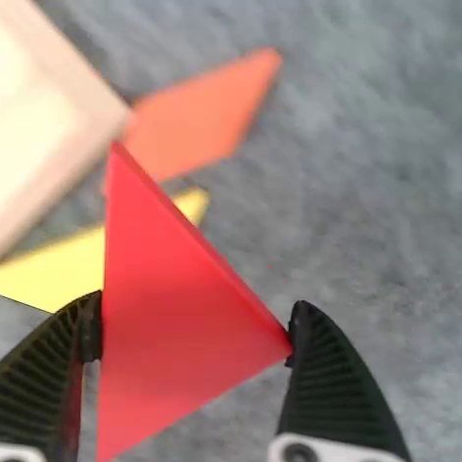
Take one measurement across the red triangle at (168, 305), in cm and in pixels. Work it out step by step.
Physical size ≈ 4.2 cm
Opposite edges: (103, 303), (267, 309)
Size in pixels = sqrt((267 - 103)^2 + (309 - 303)^2) = 164 px
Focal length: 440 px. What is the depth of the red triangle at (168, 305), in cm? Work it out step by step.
Depth = focal length * physical size / size in pixels = 440 * 4.2 / 164 = 11.3 cm
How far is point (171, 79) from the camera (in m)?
0.157
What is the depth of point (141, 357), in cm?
12.1
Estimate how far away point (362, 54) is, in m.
0.160
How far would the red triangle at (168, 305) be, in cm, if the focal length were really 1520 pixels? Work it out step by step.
Depth = focal length * physical size / size in pixels = 1520 * 4.2 / 164 = 38.9 cm
